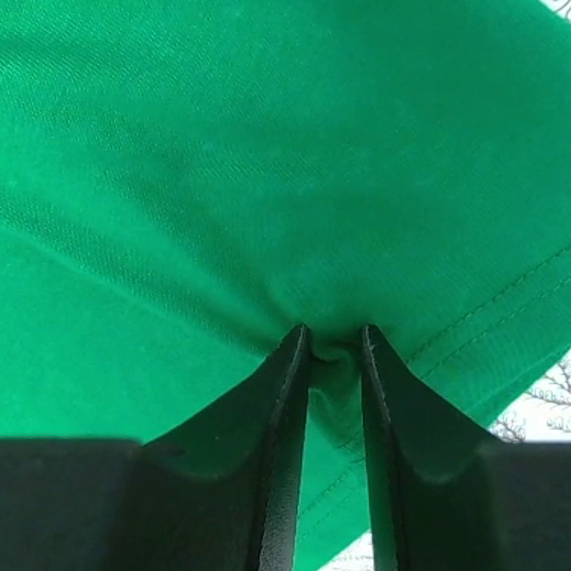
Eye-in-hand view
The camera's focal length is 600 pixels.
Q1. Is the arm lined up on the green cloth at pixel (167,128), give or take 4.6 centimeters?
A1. No.

